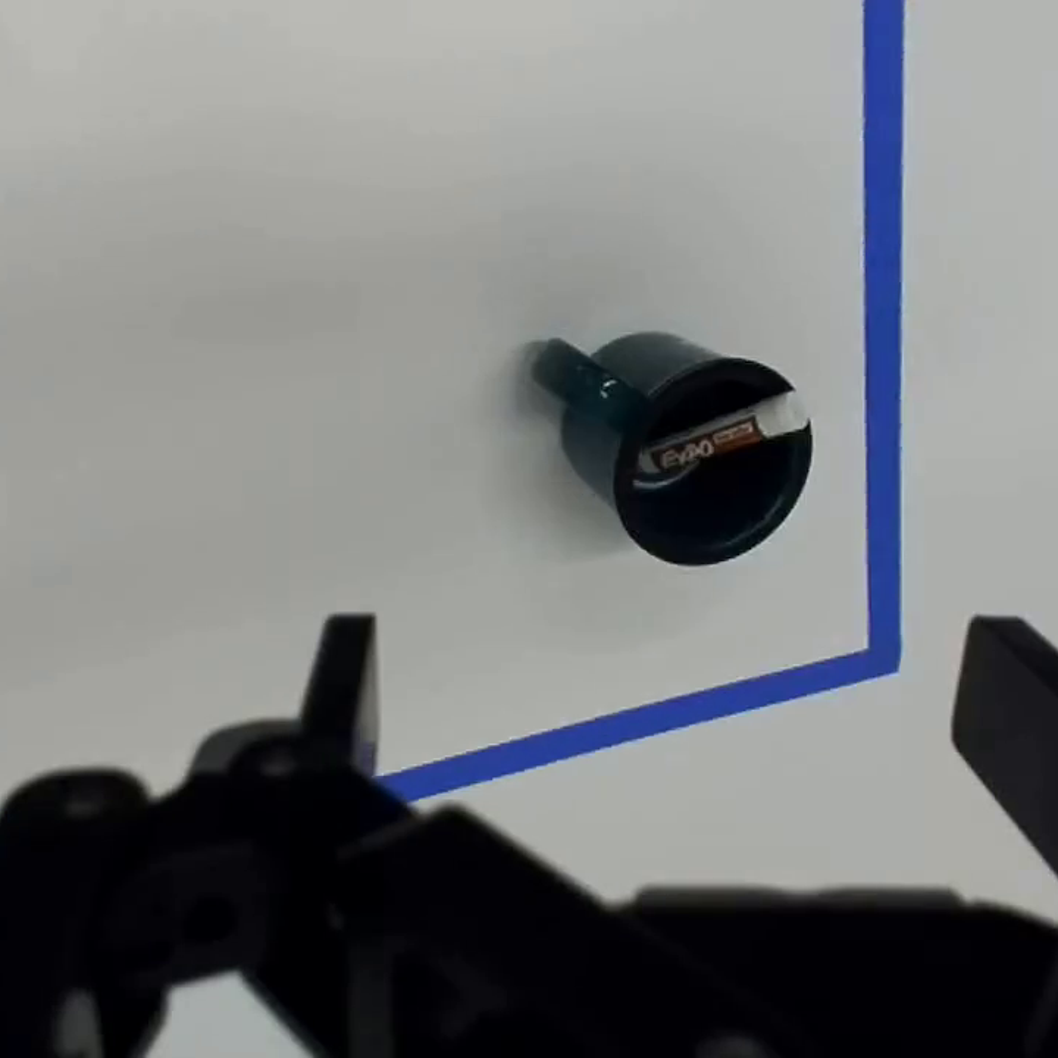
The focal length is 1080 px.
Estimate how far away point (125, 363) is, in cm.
52.4
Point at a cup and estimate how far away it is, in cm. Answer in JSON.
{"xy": [710, 523], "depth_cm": 53.7}
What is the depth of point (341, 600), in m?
0.599
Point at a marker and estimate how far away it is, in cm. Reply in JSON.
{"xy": [726, 435], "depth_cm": 51.4}
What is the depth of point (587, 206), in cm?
54.8
